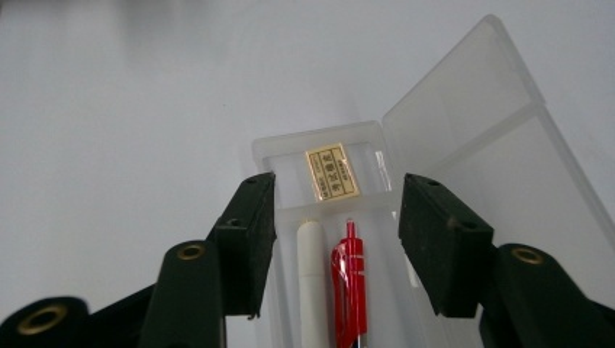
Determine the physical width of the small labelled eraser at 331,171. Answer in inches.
0.8

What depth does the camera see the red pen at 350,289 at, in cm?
14.8

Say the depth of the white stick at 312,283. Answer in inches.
6.0

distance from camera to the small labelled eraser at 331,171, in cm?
16.7

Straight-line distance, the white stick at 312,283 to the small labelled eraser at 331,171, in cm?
5.7

